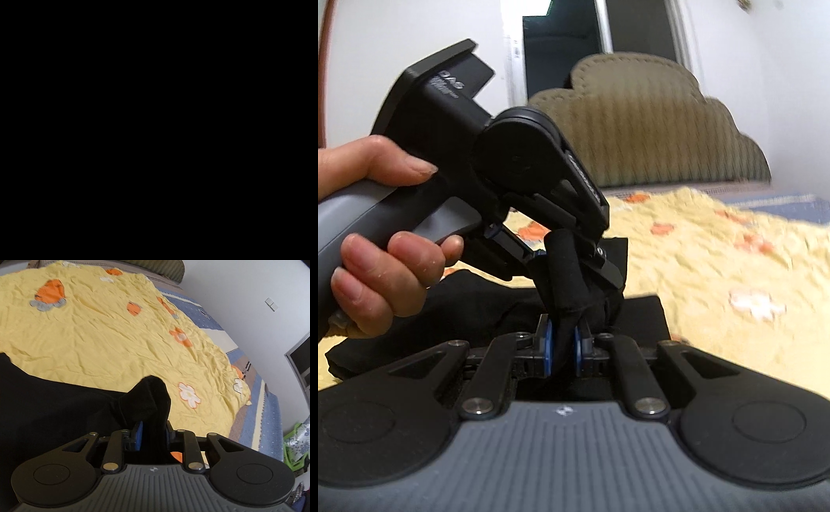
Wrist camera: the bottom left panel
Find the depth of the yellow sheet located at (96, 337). Depth: 25.8 cm.
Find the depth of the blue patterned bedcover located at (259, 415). Depth: 64.3 cm.
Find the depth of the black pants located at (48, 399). Depth: 15.0 cm.
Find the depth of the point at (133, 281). Depth: 58.1 cm.
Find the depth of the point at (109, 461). Depth: 6.3 cm.
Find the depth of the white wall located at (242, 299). Depth: 121.5 cm.
